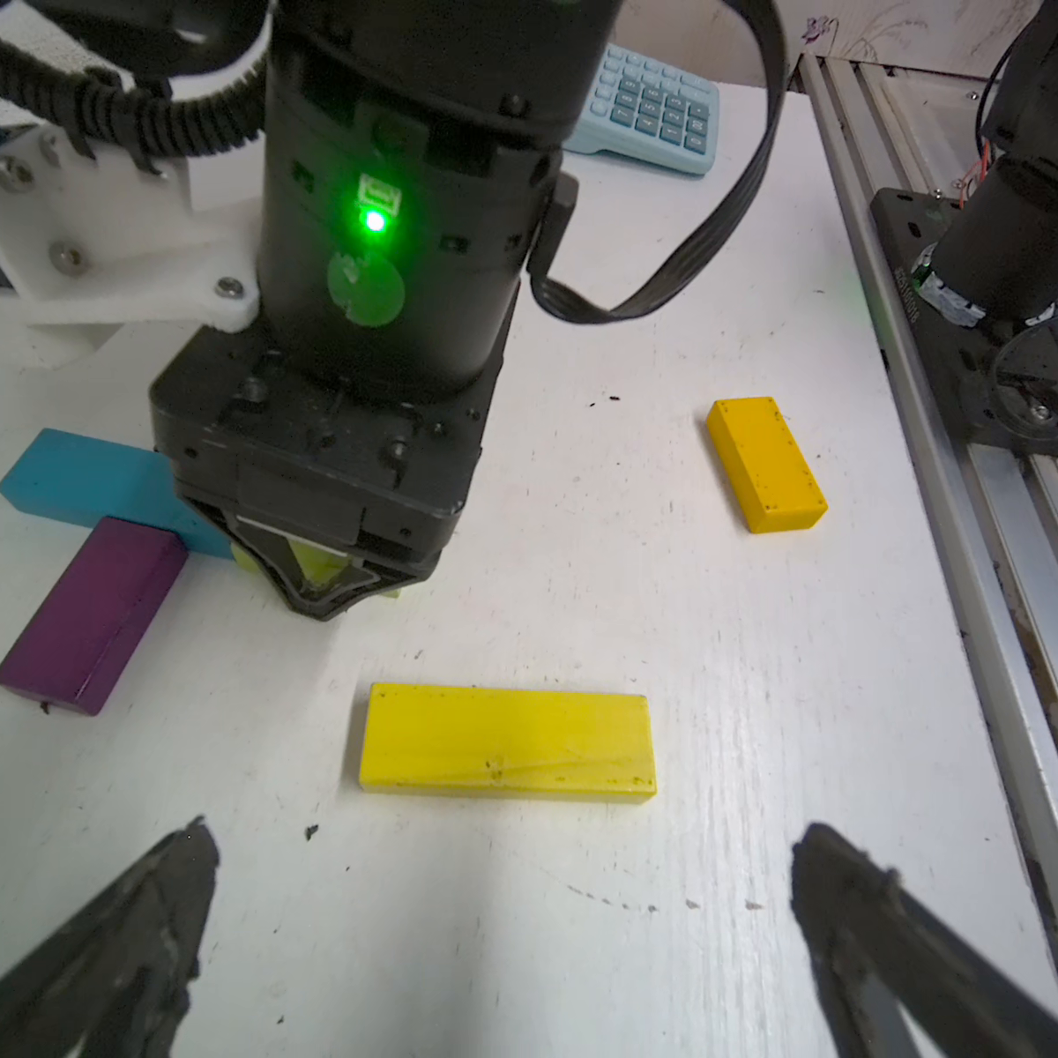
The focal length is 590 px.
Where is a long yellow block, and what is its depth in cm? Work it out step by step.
Location: (508, 750)
Edges: (363, 737), (653, 750)
Size in pixels = √((653 - 363)² + (750 - 737)²) = 290 px
True size ≈ 9.0 cm
Depth = focal length · true size / size in pixels = 590 · 9.0 / 290 = 18.3 cm
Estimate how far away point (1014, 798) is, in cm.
20.0
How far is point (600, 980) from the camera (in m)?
0.165
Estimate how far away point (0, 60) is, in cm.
11.0
